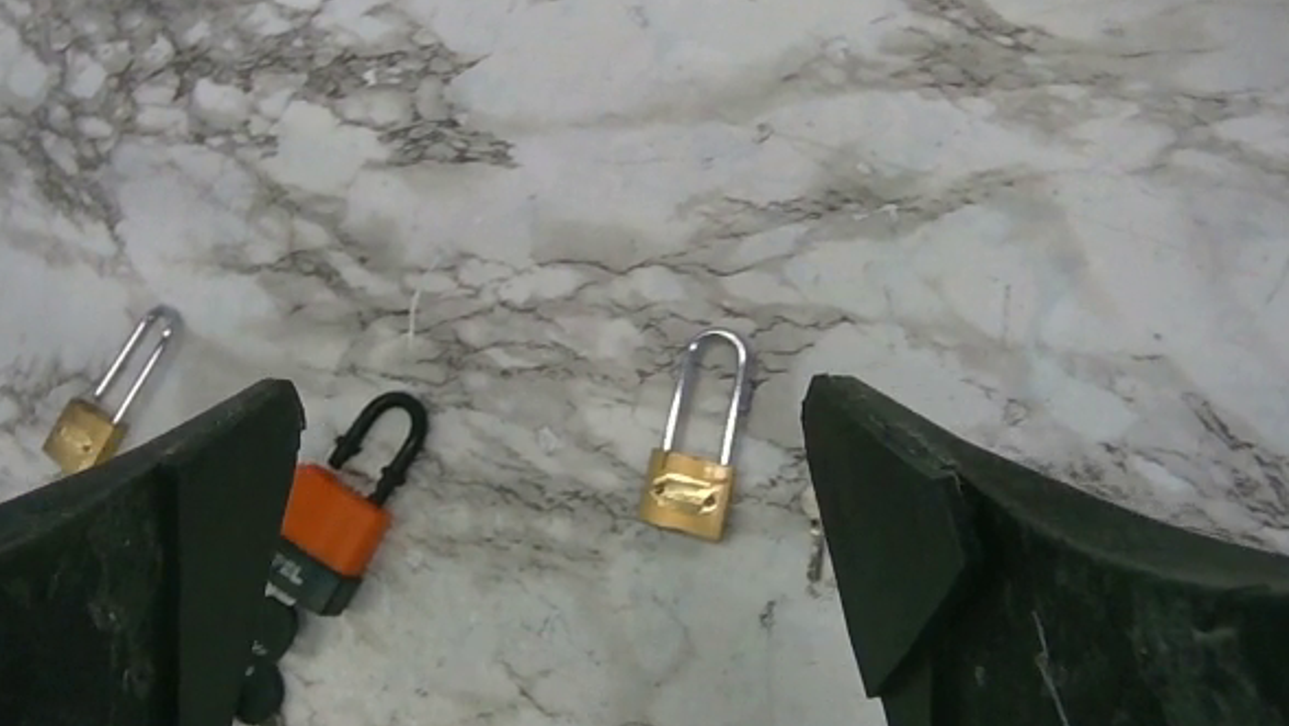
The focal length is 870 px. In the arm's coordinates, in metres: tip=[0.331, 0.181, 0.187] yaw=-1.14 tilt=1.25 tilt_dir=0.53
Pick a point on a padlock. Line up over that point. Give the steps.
Padlock: pixel (687, 494)
Spot straight below the gripper: (701, 495)
Offset right in the picture ≈ -0.004 m
Offset up in the picture ≈ 0.001 m
Picture right, in the arm's axes = (cos(yaw), sin(yaw)) = (cos(-1.14), sin(-1.14)) = (0.418, -0.909)
Picture up, in the arm's axes = (-sin(yaw), cos(yaw)) = (0.909, 0.418)
Move = offset right * picture right + offset up * picture up = -0.004 * (0.418, -0.909) + 0.001 * (0.909, 0.418) = (-0.001, 0.004) m
New position = tip + move = (0.331, 0.181) + (-0.001, 0.004) = (0.330, 0.185) m
Length of the move = sqrt((-0.001)^2 + 0.004^2) = 0.004 m
Lined up to begin with (within 0.02 m)? 0.004 < 0.02, so yes
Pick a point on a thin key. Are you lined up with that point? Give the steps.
Thin key: pixel (264, 687)
Spot straight below the gripper: (701, 495)
Offset right in the picture ≈ -0.171 m
Offset up in the picture ≈ -0.062 m
Picture right, in the arm's axes = (cos(yaw), sin(yaw)) = (cos(-1.14), sin(-1.14)) = (0.418, -0.909)
Picture up, in the arm's axes = (-sin(yaw), cos(yaw)) = (0.909, 0.418)
Move = offset right * picture right + offset up * picture up = -0.171 * (0.418, -0.909) + (-0.062) * (0.909, 0.418) = (-0.128, 0.130) m
New position = tip + move = (0.331, 0.181) + (-0.128, 0.130) = (0.203, 0.311) m
Length of the move = sqrt((-0.128)^2 + 0.130^2) = 0.182 m
Lined up (within 0.02 m)? 0.182 >= 0.02, so no
